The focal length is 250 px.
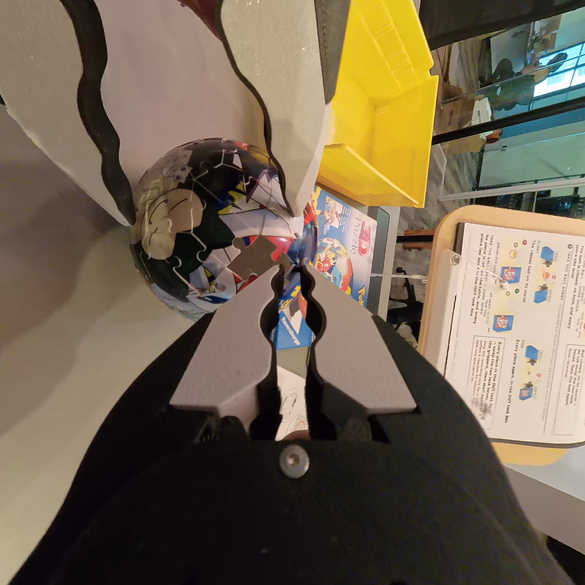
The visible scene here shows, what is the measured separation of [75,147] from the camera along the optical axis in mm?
88

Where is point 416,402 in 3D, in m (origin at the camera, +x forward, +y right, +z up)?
(0.065, 0.033, -0.029)

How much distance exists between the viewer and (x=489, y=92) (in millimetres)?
3614

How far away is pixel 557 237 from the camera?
32.1cm

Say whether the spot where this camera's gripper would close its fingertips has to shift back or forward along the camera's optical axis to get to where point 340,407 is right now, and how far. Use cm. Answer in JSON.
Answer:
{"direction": "back", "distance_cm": 8.4}

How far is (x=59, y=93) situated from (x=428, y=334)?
1.199ft

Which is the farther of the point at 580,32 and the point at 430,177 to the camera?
the point at 580,32

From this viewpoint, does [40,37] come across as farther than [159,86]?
No

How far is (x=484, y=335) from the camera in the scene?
1.065ft

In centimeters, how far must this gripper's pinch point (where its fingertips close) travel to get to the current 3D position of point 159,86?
19.0

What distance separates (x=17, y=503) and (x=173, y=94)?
1.047 ft

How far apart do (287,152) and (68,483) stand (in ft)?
0.88

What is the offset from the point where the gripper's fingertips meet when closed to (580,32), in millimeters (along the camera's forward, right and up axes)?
(3833, 4683, 4208)

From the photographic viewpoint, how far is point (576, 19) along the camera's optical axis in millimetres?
4003

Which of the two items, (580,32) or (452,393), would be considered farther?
(580,32)

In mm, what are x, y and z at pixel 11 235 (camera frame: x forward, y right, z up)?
(148, -169, 34)

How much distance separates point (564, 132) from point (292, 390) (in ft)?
20.62

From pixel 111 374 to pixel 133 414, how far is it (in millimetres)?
173

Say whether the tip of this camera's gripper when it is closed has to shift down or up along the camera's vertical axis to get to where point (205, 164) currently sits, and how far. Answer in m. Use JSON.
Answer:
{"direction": "up", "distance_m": 0.051}

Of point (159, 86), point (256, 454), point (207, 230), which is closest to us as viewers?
point (256, 454)

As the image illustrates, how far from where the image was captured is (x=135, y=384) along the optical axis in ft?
0.23

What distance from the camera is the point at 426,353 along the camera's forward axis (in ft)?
1.04

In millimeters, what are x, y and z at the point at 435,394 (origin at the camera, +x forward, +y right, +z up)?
(67, 39, -28)

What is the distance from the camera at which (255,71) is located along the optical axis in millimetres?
77

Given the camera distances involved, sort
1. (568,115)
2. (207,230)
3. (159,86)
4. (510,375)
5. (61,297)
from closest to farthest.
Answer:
(207,230) < (61,297) < (159,86) < (510,375) < (568,115)

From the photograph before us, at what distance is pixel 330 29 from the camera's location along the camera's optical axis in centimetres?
7.2

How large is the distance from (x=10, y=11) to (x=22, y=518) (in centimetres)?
26.9
